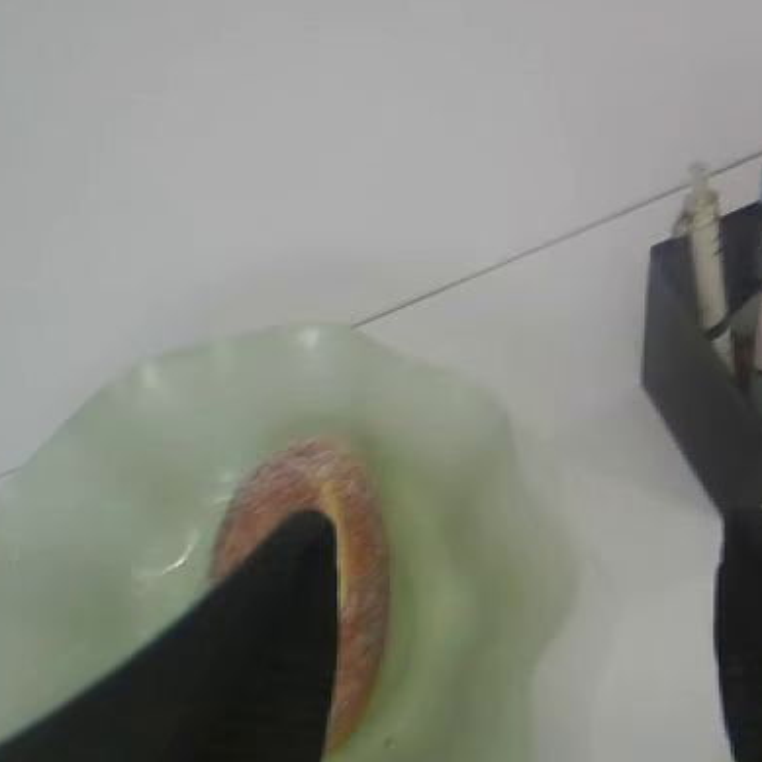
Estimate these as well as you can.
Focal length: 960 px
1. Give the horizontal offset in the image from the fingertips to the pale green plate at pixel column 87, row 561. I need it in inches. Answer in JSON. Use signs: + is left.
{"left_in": 6.5}
